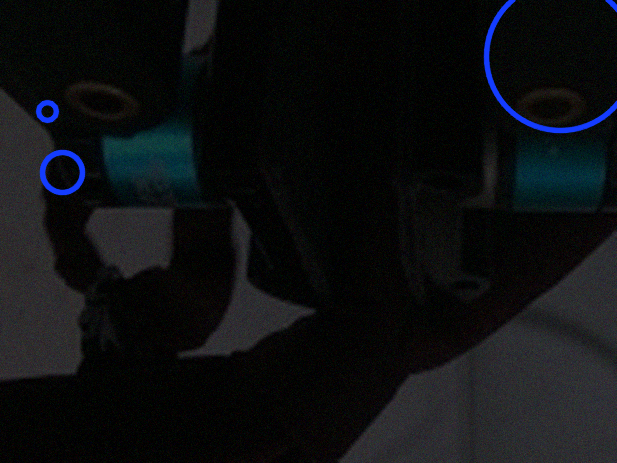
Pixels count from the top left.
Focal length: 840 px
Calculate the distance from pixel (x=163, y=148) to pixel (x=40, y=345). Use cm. 22.5cm
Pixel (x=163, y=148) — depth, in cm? 8.5cm
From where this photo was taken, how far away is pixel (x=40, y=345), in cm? 29.3cm
